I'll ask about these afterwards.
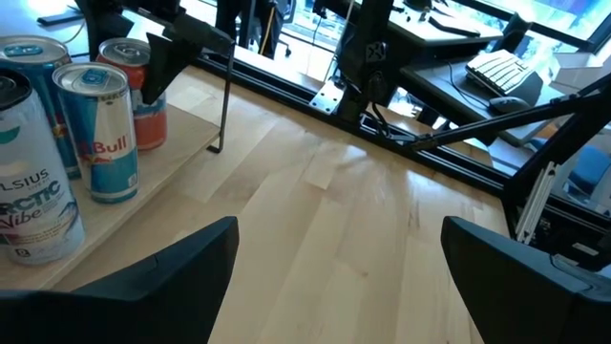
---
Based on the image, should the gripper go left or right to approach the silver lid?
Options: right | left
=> left
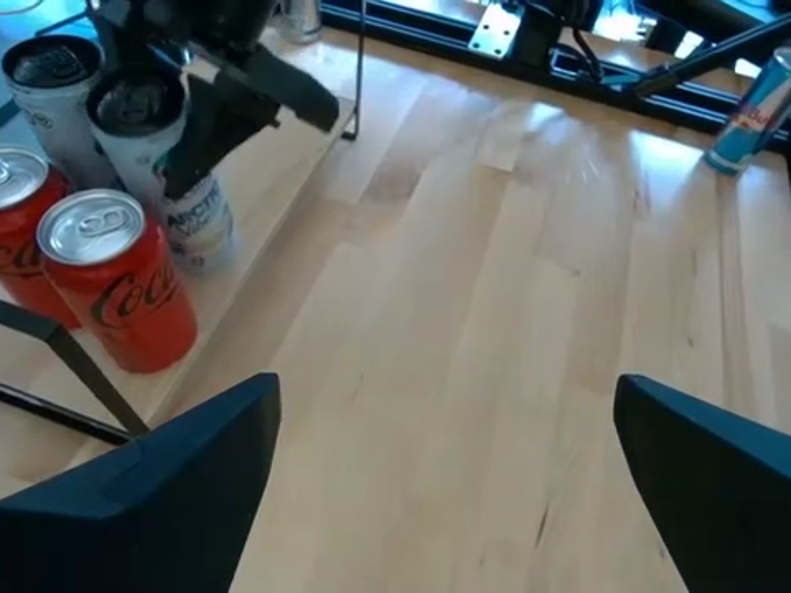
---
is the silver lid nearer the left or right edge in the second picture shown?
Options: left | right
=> left
